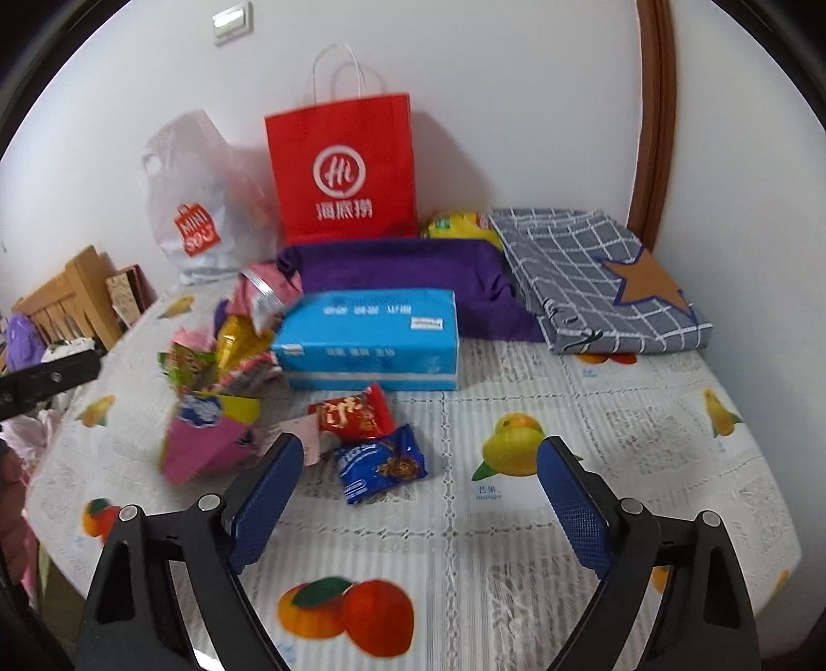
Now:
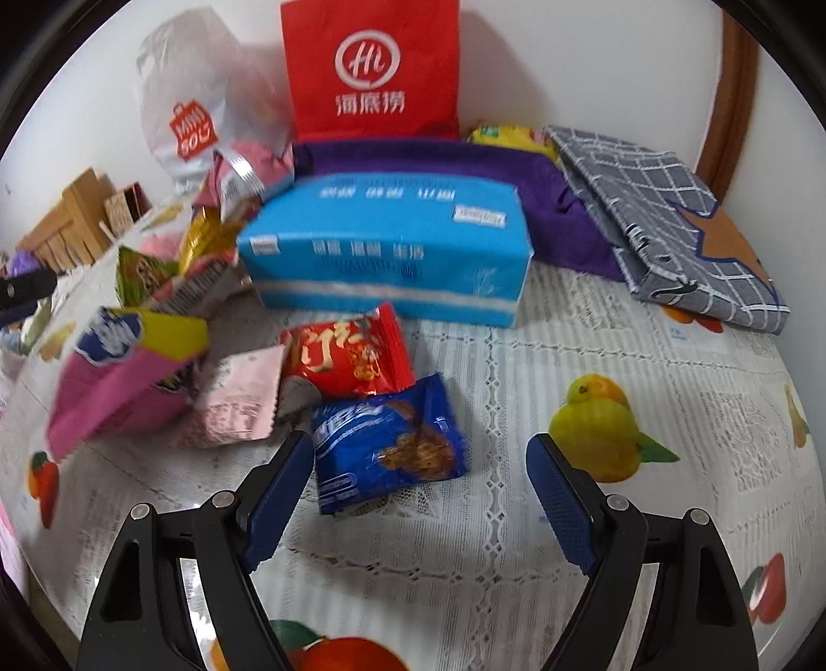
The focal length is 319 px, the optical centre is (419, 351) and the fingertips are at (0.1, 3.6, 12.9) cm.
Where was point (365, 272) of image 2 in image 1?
[359, 365]
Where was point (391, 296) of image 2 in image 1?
[377, 378]
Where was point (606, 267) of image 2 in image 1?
[530, 333]
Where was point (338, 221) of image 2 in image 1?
[339, 332]
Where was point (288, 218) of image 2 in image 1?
[305, 330]
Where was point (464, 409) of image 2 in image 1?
[426, 442]
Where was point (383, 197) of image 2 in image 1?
[366, 314]
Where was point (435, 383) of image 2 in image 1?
[406, 429]
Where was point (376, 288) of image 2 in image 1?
[367, 374]
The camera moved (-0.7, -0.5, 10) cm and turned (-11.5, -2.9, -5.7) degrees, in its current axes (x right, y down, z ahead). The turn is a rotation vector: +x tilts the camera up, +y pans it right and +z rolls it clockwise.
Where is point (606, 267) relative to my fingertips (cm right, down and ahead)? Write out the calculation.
Match in image 1: (530, 333)
Lens distortion: too large to triangulate
Depth ~ 21.3 cm
Right of the camera ~ 14.7 cm
Down from the camera ~ -6.6 cm
Offset = (right, down, depth) - fingertips = (14.7, -6.6, 21.3) - (0.1, 3.6, 12.9) = (14.6, -10.2, 8.4) cm
Would closing now pinch that exact spot? no
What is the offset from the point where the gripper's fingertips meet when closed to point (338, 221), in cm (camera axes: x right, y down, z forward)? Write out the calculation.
Match in image 1: (339, 332)
Lens distortion: too large to triangulate
Depth ~ 14.7 cm
Right of the camera ~ -4.1 cm
Down from the camera ~ -6.5 cm
Offset = (right, down, depth) - fingertips = (-4.1, -6.5, 14.7) - (0.1, 3.6, 12.9) = (-4.2, -10.1, 1.8) cm
Would closing now pinch that exact spot? no
